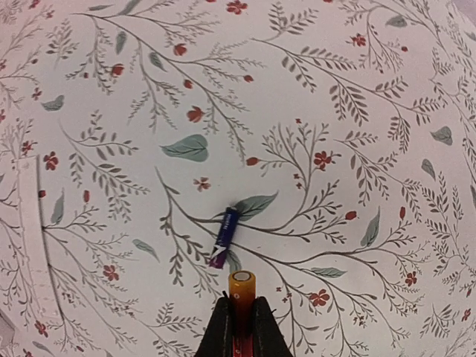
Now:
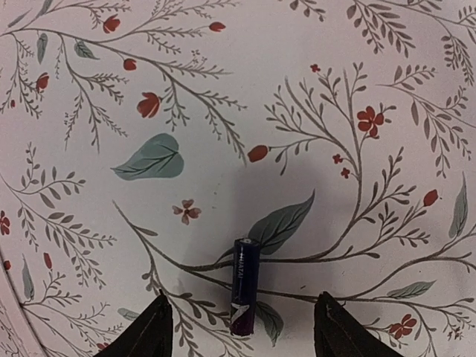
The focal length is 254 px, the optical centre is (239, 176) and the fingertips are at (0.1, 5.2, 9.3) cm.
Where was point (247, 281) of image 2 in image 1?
[228, 232]
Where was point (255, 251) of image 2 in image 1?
[236, 216]
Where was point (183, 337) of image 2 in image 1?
[174, 267]
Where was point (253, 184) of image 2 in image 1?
[244, 178]
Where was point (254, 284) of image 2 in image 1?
[231, 237]
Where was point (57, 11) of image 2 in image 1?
[137, 18]
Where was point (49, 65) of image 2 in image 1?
[125, 60]
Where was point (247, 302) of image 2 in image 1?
[225, 245]
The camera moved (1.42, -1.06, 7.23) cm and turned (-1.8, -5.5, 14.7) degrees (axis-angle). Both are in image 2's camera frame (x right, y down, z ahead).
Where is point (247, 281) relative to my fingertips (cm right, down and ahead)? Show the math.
In image 1: (228, 232)
Lens distortion: too large to triangulate
Depth by eye ≈ 9.2 cm
Right of the camera ≈ 0.3 cm
Down from the camera ≈ 4.0 cm
Offset = (right, down, depth) - fingertips = (0.3, 4.0, 9.2) - (0.1, 5.2, 9.3) = (0.2, -1.2, -0.1) cm
Between the fingers? maybe
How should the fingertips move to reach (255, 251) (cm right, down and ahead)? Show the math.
In image 1: (236, 216)
Lens distortion: small
Corrected for the turn = (236, 216) rotated by (1.8, 5.5, -14.7) degrees = (269, 204)
Disparity in y = 204 - 251 = -47 px
Pixels from centre = 204 - 176 = 28 px
Depth = (focal length · move down - pixels from centre · move ahead) / disparity = (254 · (-1.06) - 28 · 7.23) / (-47) = (-269.24 - 202.44) / (-47) = -471.68 / (-47) = 10.0 cm
Right of the camera = (x - centre x) · depth / focal length = (255 - 239) · 10.0 / 254 = 0.6 cm
Down from the camera = (y - centre y) · depth / focal length = (251 - 176) · 10.0 / 254 = 3.0 cm
Offset = (right, down, depth) - fingertips = (0.6, 3.0, 10.0) - (0.1, 5.2, 9.3) = (0.5, -2.2, 0.7) cm
Between the fingers? no
